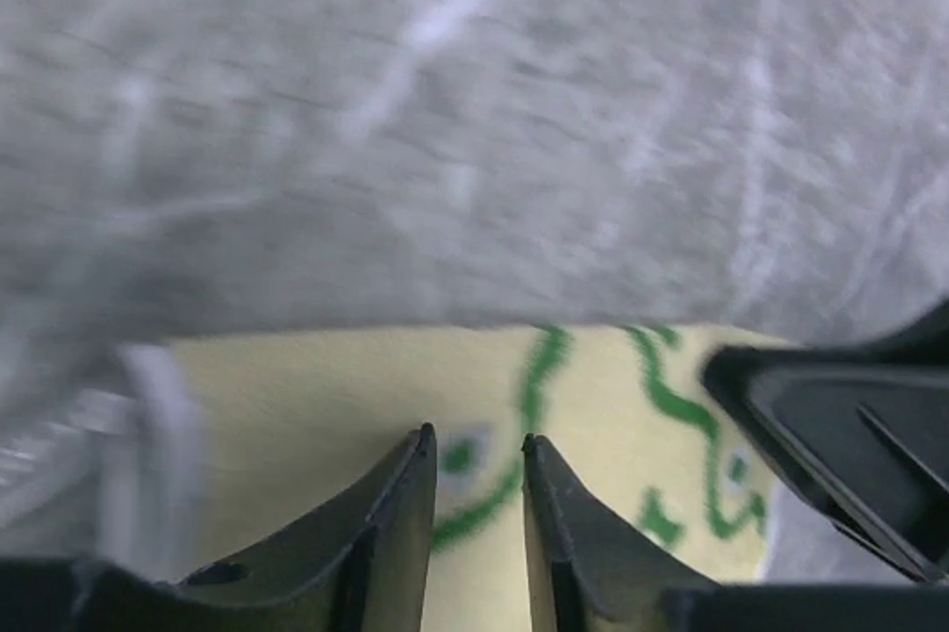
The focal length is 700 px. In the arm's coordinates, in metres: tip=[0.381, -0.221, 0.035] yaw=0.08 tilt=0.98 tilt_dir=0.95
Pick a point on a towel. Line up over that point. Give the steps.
Towel: pixel (303, 409)
Spot straight below the gripper: (414, 424)
Error right in the image ≈ -0.026 m
Error up in the image ≈ 0.008 m
Image right, in the arm's axes = (cos(yaw), sin(yaw)) = (cos(0.08), sin(0.08)) = (0.997, 0.080)
Image up, in the arm's axes = (-sin(yaw), cos(yaw)) = (-0.080, 0.997)
Move = error right * image right + error up * image up = -0.026 * (0.997, 0.080) + 0.008 * (-0.080, 0.997) = (-0.027, 0.006) m
Goal = tip + move = (0.381, -0.221) + (-0.027, 0.006) = (0.354, -0.215) m
Length of the move = sqrt((-0.027)^2 + 0.006^2) = 0.028 m
Lined up to begin with (within 0.02 m)? 0.028 >= 0.02, so no
